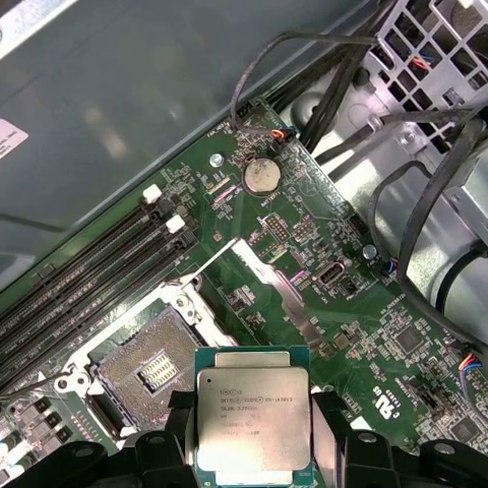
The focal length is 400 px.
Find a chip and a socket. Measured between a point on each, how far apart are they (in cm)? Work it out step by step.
Chip: at (252, 422), depth ≈ 14.8 cm
Socket: at (154, 366), depth ≈ 22.3 cm
Gap across the image ≈ 5.1 cm
Depth gap = 22.3 - 14.8 = 7.5 cm
Straight-line distance = √(gap across the image² + depth gap²) = √(5.1² + 7.5²) = 9.1 cm
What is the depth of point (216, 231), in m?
0.228
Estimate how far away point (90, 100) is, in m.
0.133
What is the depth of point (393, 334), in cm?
22.4
